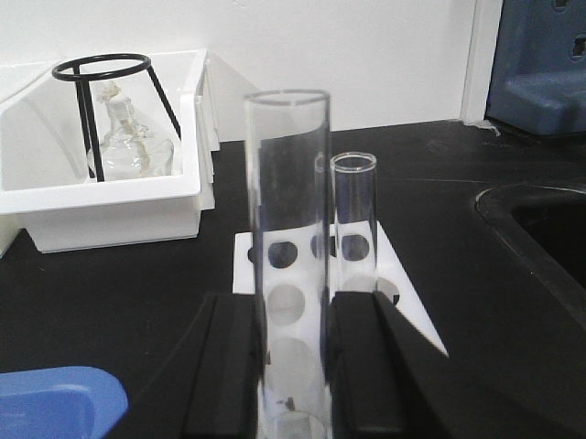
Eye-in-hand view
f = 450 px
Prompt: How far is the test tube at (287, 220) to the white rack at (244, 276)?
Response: 24.8cm

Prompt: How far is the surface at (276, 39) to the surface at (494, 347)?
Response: 39.5cm

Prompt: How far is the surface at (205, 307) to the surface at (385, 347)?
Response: 4.1cm

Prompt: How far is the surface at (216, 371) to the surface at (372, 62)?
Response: 51.4cm

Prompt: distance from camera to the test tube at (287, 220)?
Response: 9.6cm

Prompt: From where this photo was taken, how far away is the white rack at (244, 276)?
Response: 33.6cm

